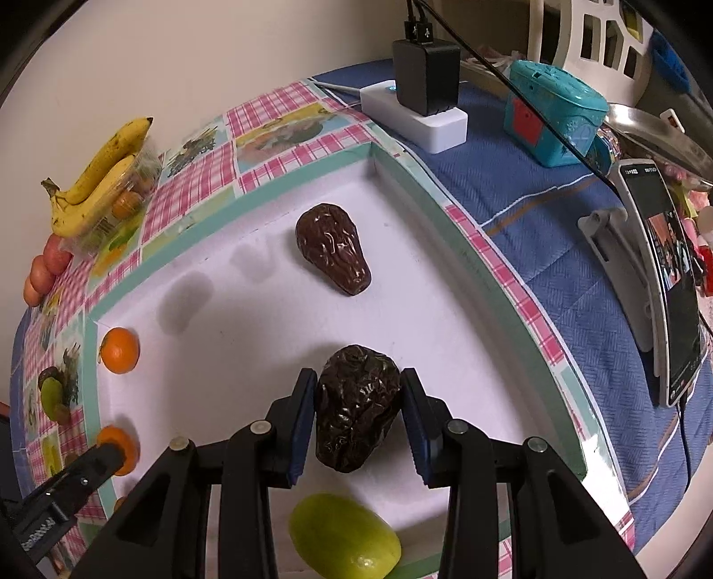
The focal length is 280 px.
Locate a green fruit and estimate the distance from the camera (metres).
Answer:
(344,534), 0.078 metres

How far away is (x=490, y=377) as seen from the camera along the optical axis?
12.4cm

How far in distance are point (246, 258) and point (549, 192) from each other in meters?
0.240

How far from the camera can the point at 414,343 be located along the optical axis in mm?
138

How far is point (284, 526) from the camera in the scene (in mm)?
109

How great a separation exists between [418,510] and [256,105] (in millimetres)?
481

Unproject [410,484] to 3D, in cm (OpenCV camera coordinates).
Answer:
(2.7, 8.7, 11.0)

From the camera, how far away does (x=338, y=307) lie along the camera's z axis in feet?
0.503

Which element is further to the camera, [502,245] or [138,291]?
[138,291]

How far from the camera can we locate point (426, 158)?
197 millimetres

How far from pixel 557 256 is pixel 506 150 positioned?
0.116 m

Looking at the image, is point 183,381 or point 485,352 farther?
point 183,381

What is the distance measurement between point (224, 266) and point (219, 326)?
47mm

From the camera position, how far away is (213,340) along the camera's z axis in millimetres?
159

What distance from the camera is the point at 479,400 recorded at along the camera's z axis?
12.0cm

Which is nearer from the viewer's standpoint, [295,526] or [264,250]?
[295,526]

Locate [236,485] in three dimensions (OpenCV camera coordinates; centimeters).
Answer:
(-2.8, 4.3, 5.1)

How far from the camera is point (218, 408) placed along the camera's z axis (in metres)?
0.141
